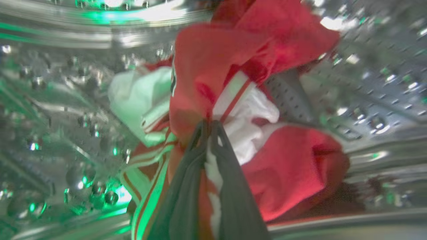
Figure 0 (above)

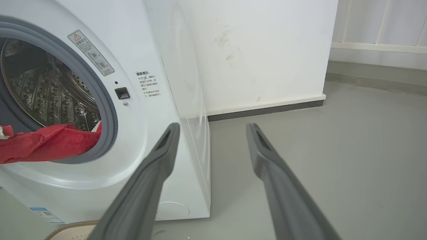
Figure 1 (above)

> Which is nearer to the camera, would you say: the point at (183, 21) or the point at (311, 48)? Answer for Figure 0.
The point at (311, 48).
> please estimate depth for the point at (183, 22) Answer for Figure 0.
28.3cm.
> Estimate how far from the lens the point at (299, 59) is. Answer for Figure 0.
19.8cm.
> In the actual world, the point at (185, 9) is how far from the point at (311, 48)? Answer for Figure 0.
21.2cm.
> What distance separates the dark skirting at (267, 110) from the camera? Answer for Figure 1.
102.5cm.
